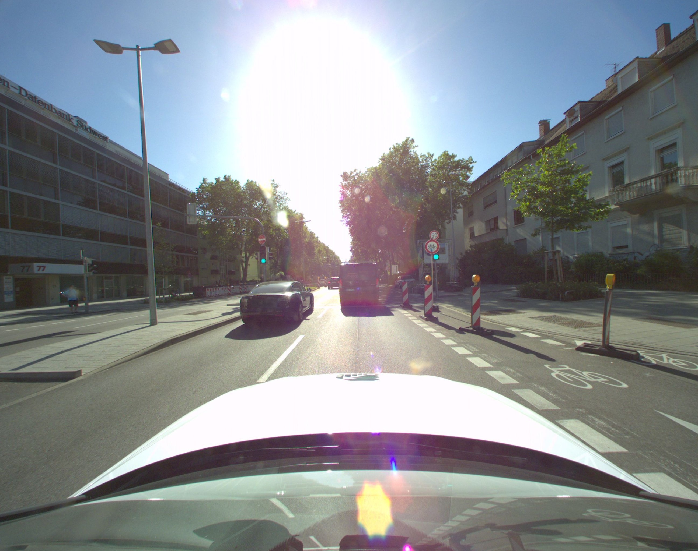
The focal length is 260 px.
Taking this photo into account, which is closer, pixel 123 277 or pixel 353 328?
pixel 353 328

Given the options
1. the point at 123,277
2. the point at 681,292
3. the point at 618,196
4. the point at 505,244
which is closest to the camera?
the point at 681,292

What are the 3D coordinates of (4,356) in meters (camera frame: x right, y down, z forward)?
(-6.96, 1.61, 5.19)

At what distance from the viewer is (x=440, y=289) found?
2143 centimetres

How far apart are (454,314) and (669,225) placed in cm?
1433

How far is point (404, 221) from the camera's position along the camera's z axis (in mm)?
30995

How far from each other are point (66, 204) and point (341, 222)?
1230 inches

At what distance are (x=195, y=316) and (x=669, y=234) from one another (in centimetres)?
2335

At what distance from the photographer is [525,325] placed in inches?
287

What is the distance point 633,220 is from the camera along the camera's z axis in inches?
616

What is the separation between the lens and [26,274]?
71.1 ft

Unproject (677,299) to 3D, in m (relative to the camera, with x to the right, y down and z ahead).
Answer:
(12.18, 0.94, 9.84)

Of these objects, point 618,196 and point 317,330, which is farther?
point 618,196

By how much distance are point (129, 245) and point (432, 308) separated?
38238 mm

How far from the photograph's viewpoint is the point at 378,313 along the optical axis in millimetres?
10371

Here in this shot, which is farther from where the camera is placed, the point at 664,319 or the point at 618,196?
the point at 618,196

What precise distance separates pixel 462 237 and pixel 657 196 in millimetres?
32762

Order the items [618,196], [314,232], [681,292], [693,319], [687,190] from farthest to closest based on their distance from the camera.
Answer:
1. [314,232]
2. [618,196]
3. [687,190]
4. [681,292]
5. [693,319]

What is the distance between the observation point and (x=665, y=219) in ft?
46.2

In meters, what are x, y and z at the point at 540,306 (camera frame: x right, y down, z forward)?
(7.27, 1.24, 10.17)

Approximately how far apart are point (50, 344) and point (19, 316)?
14735mm

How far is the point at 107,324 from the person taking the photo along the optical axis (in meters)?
9.89

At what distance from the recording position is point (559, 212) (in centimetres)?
1279
